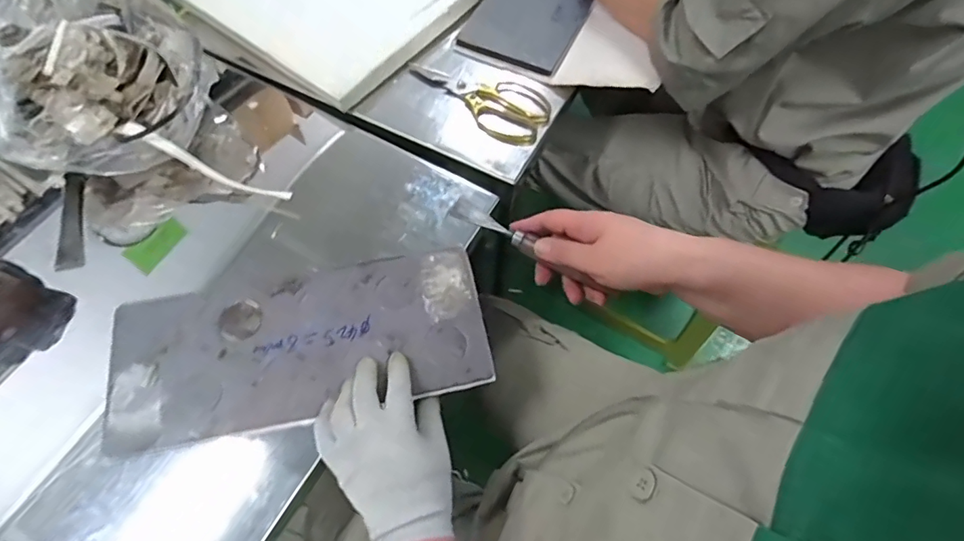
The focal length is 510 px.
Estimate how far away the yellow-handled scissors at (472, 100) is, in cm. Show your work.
Opposite edges: (408, 69), (551, 117)
Actual size across the line of sight ≈ 19.2 cm
Apparent size = √((551 - 408)² + (117 - 69)²) = 151 px
Depth = focal length × actual size / apparent size = 510 × 19.2 / 151 = 64.8 cm
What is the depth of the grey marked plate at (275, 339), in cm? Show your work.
Opposite edges: (108, 381), (482, 315)
Actual size across the line of sight ≈ 36.9 cm
Apparent size = √((482 - 108)² + (381 - 315)²) = 380 px
Depth = focal length × actual size / apparent size = 510 × 36.9 / 380 = 49.5 cm
